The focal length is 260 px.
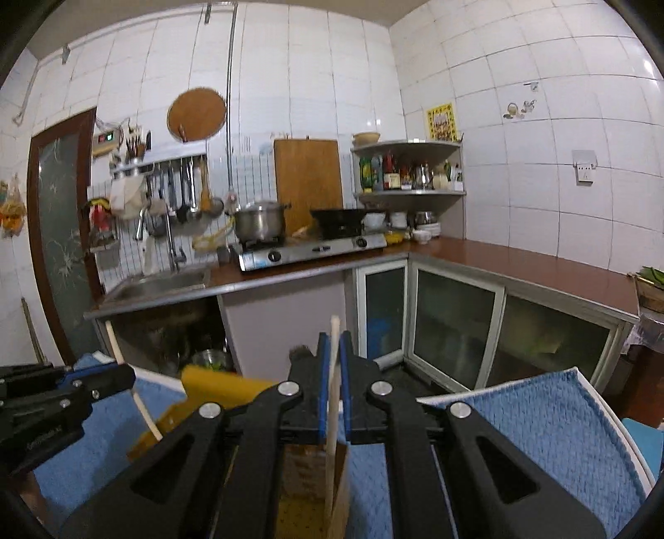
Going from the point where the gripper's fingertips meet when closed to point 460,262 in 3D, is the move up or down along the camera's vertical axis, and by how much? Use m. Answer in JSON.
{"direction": "up", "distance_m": 0.078}

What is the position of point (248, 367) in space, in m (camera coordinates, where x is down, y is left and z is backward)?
(0.431, 0.379, -1.049)

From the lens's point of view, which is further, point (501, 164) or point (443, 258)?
point (501, 164)

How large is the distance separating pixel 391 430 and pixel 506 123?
64.22 inches

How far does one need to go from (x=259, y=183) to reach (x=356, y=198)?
66.7 centimetres

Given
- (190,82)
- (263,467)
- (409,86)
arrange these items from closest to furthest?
1. (263,467)
2. (190,82)
3. (409,86)

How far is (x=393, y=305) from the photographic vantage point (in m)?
1.289

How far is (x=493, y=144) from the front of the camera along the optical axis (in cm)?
115.1

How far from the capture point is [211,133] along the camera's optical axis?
118.7 cm

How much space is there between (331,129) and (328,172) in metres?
0.319

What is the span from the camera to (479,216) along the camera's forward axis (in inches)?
54.33

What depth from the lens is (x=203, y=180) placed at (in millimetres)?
1213

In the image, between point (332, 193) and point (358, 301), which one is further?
point (332, 193)

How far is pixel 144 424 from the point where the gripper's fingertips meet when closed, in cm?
36.2

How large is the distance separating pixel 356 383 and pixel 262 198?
1491 mm

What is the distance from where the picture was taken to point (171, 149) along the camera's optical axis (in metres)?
1.093

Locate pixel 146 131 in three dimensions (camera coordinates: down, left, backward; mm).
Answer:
(-813, 1075, -1009)

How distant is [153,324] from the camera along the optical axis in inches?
33.33

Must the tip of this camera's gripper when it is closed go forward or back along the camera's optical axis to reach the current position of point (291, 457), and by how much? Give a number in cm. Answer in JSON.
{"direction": "forward", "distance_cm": 2.6}

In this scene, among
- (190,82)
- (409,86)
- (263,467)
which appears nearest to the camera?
(263,467)

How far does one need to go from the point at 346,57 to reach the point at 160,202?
164.1 cm

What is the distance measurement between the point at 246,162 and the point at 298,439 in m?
1.535

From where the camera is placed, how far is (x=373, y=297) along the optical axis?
4.001ft

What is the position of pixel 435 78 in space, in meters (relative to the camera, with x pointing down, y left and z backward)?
(-1.397, -0.738, -1.340)

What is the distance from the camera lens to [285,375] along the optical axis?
1156mm

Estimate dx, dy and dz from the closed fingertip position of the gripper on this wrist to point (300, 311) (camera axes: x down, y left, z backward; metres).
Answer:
(0.139, 0.144, -0.997)

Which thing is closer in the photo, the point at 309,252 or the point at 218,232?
the point at 309,252
